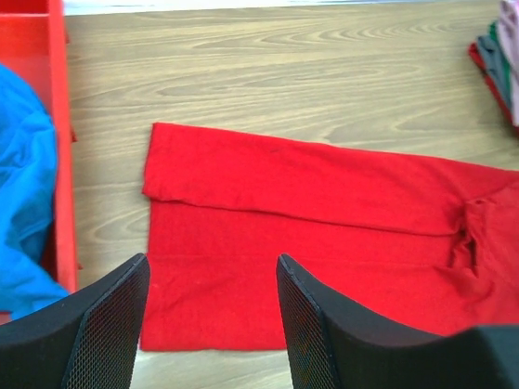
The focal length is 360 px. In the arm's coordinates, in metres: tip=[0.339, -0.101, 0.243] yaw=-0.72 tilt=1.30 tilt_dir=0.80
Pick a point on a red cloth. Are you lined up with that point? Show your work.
Red cloth: at (414, 235)
Spot straight below the gripper: (184, 329)
Gap right in the image ≈ 0.268 m
Gap up in the image ≈ 0.110 m
Image right, in the arm's axes = (cos(yaw), sin(yaw)) = (cos(-0.72), sin(-0.72)) = (0.752, -0.659)
Image up, in the arm's axes = (-sin(yaw), cos(yaw)) = (0.659, 0.752)
Move = gap right × image right + gap up × image up = 0.268 × (0.752, -0.659) + 0.110 × (0.659, 0.752) = (0.274, -0.094) m
New position = tip + move = (0.339, -0.101) + (0.274, -0.094) = (0.613, -0.195) m
Length of the move = √(0.274² + (-0.094)²) = 0.290 m
Lined up (within 0.02 m)? 0.290 ≥ 0.02, so no
